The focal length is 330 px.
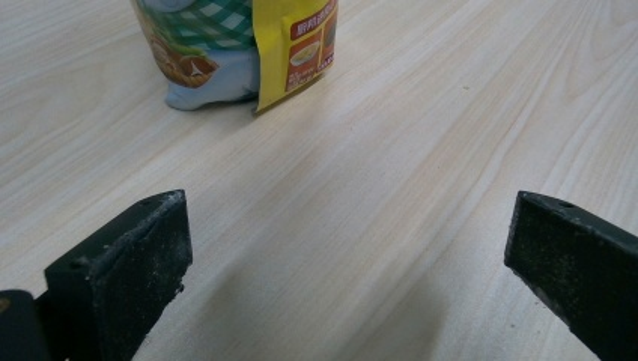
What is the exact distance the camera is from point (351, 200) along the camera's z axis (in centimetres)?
13.0

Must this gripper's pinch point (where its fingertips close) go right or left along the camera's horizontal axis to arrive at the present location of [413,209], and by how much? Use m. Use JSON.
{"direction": "right", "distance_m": 0.028}

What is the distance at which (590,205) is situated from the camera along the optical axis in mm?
135

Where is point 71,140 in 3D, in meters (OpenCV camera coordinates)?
(-0.104, -0.017, 0.136)

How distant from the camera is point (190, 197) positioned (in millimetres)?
127

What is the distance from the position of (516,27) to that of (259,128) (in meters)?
0.16

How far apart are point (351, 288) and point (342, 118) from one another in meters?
0.08

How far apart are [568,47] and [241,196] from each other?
0.20m

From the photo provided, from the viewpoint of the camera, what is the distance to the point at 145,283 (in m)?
0.07

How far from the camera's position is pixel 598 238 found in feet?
0.21

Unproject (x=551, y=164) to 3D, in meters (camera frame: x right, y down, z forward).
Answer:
(0.103, -0.007, 0.143)

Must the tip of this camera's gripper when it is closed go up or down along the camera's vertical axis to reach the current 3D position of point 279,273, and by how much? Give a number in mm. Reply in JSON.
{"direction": "down", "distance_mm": 25}

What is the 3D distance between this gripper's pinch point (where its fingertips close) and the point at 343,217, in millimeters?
14

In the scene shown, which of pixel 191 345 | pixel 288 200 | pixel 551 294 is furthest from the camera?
pixel 288 200

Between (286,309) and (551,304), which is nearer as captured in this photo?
(551,304)

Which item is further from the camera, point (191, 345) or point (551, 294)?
point (191, 345)

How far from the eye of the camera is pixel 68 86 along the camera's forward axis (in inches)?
5.92

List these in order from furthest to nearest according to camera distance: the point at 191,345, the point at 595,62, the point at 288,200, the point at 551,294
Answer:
the point at 595,62
the point at 288,200
the point at 191,345
the point at 551,294

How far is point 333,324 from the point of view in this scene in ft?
0.35

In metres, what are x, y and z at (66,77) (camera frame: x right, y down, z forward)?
(-0.119, -0.049, 0.153)

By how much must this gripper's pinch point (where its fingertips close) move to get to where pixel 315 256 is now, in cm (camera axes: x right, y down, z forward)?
(-1.1, 2.0, 0.5)

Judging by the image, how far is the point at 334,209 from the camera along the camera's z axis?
0.13m

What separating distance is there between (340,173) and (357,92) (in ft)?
0.15

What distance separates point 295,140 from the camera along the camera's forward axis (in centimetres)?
14.3

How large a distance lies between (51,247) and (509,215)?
172mm

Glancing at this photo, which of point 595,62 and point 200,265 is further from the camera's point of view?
point 595,62
